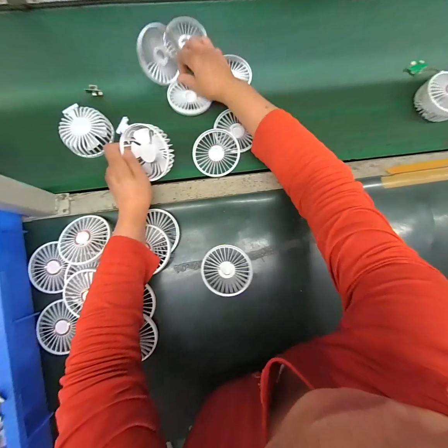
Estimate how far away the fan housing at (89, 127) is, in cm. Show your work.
Edges: (58, 131), (114, 131)
Actual size ≈ 10.6 cm
Size in the image = 114 - 58 = 56 px
Focal length ≈ 220 px
Distance = focal length × actual size / size in the image = 220 × 10.6 / 56 = 41.6 cm
